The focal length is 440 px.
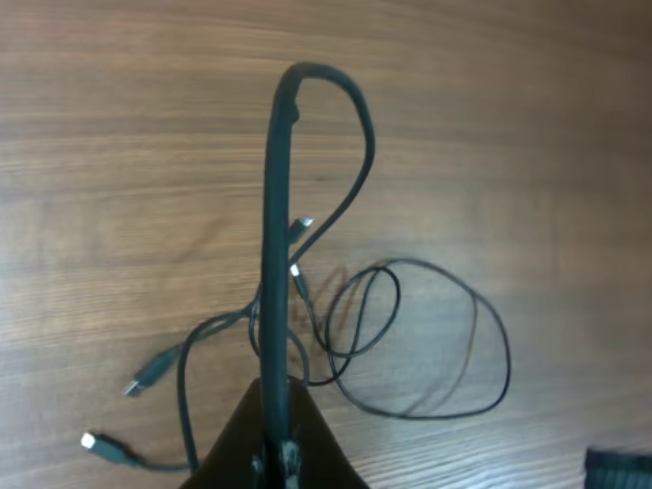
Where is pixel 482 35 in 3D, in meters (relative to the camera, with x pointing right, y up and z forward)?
(0.159, 0.214, 0.467)

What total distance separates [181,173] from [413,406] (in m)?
0.284

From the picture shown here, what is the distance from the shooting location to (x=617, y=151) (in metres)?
0.533

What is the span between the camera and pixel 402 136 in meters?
0.418

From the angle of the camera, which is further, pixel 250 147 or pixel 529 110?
pixel 529 110

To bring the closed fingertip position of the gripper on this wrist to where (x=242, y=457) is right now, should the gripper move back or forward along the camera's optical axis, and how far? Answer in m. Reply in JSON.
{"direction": "back", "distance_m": 0.034}

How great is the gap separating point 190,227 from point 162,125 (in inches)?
3.24

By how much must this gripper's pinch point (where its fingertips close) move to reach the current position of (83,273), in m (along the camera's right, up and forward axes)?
(-0.164, 0.013, 0.207)

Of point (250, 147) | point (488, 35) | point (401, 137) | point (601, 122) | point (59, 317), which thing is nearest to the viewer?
point (59, 317)

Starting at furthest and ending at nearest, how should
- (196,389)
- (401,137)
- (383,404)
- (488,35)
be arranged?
(488,35), (401,137), (383,404), (196,389)

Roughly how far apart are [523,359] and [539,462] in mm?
103

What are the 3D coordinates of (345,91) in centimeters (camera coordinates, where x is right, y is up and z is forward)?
(1.7, 13.7, 39.7)

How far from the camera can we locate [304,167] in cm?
37.7

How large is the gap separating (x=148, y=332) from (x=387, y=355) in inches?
8.01

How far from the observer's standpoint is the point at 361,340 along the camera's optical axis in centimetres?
38.5

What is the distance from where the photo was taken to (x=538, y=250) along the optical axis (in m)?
0.473

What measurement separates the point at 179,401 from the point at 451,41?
41.7cm

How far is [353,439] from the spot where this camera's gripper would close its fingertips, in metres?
0.311

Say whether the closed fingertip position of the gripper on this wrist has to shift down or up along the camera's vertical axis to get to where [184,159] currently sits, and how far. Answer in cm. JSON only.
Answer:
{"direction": "up", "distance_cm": 10.1}

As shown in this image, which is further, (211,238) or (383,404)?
(383,404)

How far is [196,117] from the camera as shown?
1.125 ft

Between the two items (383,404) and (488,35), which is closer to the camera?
(383,404)

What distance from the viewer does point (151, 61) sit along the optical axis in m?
0.332

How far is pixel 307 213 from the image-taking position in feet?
1.228

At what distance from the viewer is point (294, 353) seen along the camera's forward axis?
36.0 cm

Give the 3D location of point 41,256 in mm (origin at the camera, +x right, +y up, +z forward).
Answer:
(-201, -8, 291)

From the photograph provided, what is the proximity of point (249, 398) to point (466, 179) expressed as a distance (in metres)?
0.403
